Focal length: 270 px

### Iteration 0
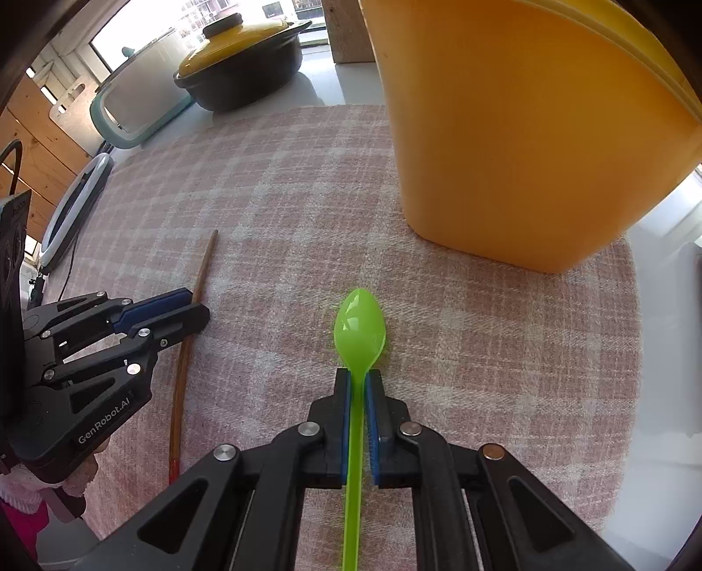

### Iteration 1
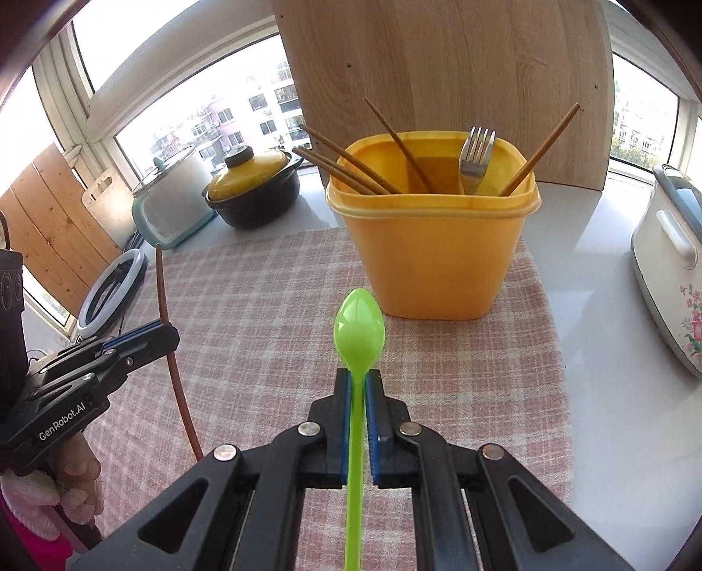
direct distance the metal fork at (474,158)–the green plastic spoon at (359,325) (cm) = 16.5
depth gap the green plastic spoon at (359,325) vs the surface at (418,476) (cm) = 6.4
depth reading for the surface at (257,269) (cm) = 35.0
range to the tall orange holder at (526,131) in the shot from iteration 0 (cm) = 5.1
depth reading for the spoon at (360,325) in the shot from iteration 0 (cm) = 12.6
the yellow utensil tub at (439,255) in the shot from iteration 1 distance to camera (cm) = 16.9
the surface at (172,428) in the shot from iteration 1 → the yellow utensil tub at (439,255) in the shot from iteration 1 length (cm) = 32.5
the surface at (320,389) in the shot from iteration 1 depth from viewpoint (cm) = 23.6
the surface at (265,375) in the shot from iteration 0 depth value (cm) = 13.9
